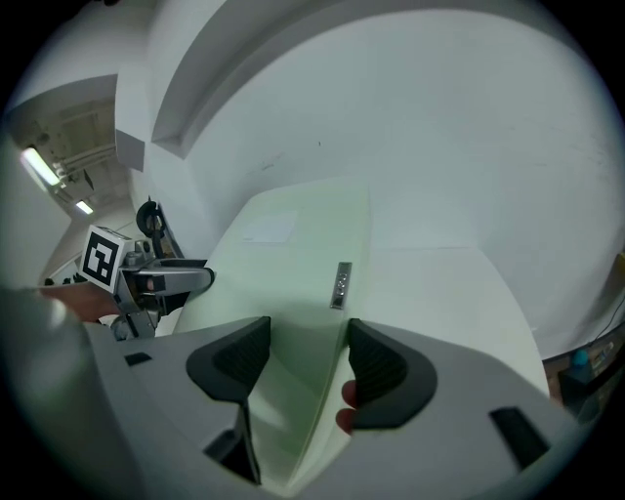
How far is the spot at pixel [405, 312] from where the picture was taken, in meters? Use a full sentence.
From the viewpoint of this photo, the spot at pixel [405, 312] is 0.20 m away.
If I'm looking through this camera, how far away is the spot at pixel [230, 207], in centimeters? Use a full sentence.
The spot at pixel [230, 207] is at a depth of 56 cm.
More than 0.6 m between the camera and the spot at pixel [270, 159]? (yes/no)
no
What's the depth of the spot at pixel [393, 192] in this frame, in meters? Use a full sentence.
The spot at pixel [393, 192] has a depth from the camera of 0.29 m.
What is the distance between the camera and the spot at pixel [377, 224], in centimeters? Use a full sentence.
The spot at pixel [377, 224] sits 34 cm from the camera.
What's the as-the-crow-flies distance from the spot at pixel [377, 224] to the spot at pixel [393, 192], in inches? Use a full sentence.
distance from the spot at pixel [377, 224] to the spot at pixel [393, 192] is roughly 3 in
